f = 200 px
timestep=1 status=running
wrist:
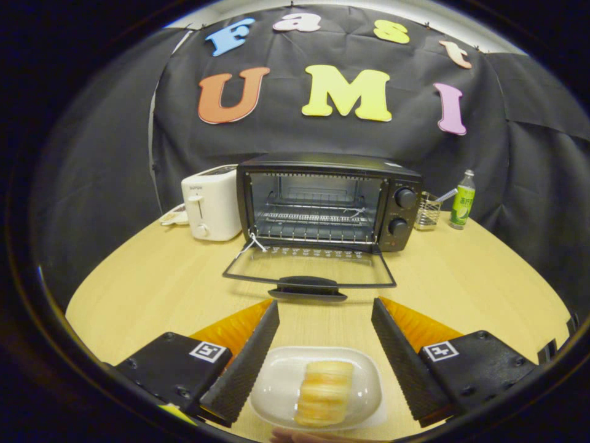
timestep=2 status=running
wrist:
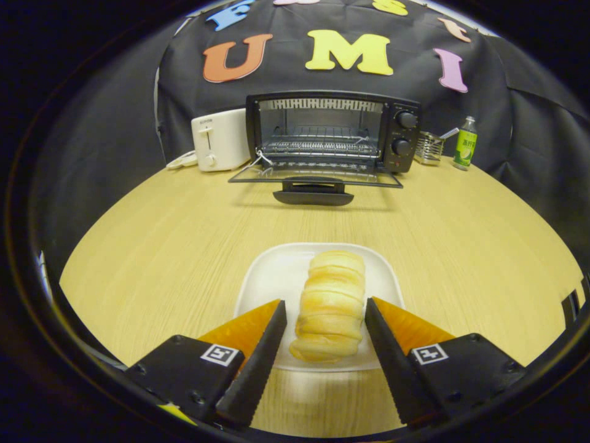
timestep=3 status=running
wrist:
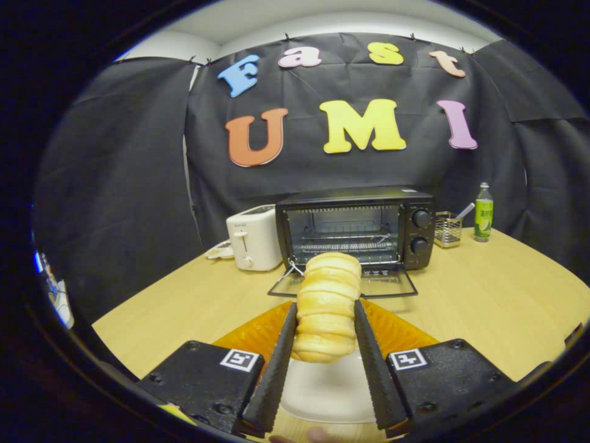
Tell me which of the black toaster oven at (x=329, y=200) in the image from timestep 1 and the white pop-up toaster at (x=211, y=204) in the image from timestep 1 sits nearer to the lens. The white pop-up toaster.
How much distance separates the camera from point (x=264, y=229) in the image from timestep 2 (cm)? 25 centimeters.
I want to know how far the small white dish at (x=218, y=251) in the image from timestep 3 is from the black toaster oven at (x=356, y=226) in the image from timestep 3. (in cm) 47 centimeters.
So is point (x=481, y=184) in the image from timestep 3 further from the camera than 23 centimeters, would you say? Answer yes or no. Yes.
